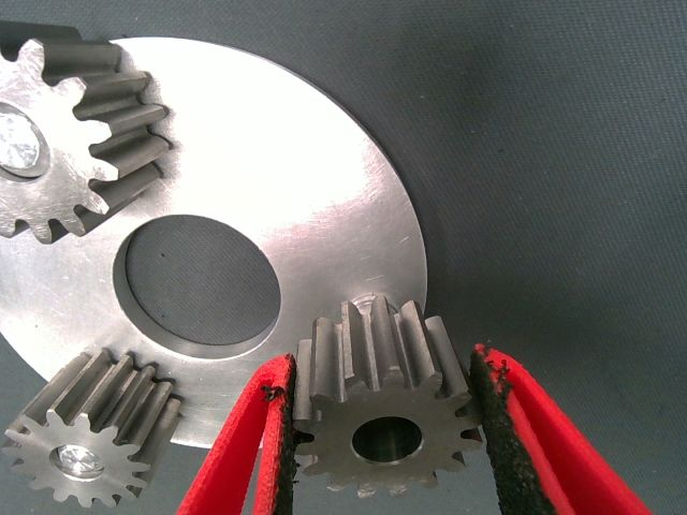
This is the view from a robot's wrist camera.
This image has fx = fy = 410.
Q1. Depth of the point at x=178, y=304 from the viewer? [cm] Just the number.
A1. 13.3

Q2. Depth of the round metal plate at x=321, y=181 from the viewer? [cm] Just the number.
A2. 10.8

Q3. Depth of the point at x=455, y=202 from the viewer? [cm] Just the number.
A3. 11.8

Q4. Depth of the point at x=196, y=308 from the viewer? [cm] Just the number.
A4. 13.3

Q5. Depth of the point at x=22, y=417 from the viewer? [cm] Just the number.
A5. 11.1

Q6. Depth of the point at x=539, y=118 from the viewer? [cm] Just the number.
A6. 10.8

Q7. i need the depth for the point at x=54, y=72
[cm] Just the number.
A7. 7.6

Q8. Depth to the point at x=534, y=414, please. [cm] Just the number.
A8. 7.3

